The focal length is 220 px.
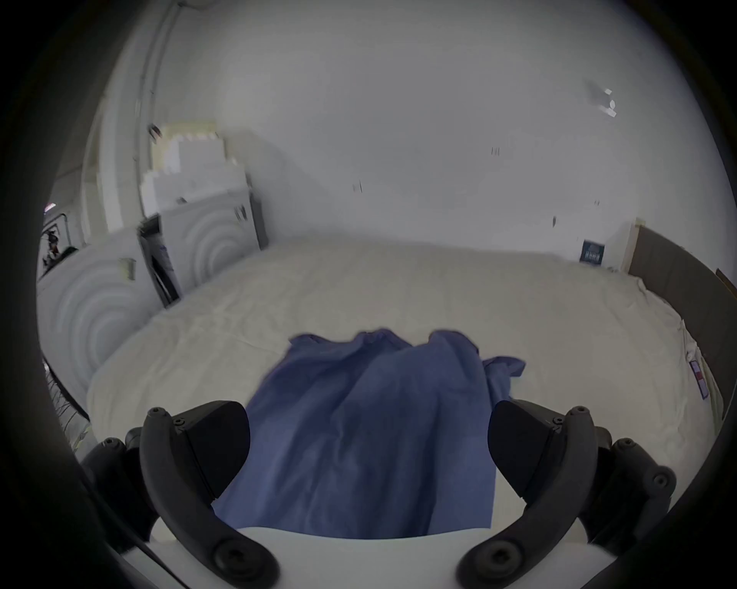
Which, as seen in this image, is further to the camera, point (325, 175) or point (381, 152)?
point (325, 175)

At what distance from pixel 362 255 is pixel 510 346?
60.2 centimetres

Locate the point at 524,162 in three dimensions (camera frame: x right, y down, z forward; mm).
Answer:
(684, -589, 679)

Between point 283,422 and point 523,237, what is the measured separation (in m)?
1.13

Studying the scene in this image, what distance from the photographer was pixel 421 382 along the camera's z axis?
0.959ft

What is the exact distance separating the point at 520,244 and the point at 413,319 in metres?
0.80

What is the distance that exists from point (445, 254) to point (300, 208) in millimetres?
798

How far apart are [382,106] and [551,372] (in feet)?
3.68

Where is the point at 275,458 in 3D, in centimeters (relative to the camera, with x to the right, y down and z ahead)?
(-11.5, 19.9, 20.1)

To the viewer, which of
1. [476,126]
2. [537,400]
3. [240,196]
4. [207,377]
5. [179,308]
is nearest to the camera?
[537,400]

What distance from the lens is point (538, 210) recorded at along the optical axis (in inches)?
29.84

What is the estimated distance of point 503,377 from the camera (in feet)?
0.91

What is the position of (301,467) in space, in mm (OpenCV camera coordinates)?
(-82, 208, 200)

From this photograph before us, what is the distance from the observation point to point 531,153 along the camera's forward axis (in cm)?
64.6

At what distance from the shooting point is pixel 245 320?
1.556ft

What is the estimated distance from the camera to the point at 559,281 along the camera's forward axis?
57.4 cm

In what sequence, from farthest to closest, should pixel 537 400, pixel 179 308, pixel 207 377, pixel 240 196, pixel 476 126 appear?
1. pixel 240 196
2. pixel 476 126
3. pixel 179 308
4. pixel 207 377
5. pixel 537 400

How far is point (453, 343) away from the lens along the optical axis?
337 mm

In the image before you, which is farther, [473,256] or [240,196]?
[240,196]

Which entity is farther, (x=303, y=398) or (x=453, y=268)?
(x=453, y=268)

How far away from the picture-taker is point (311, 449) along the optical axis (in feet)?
0.73

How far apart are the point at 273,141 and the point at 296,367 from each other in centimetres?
121.1

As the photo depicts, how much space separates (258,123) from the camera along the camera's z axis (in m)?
0.88
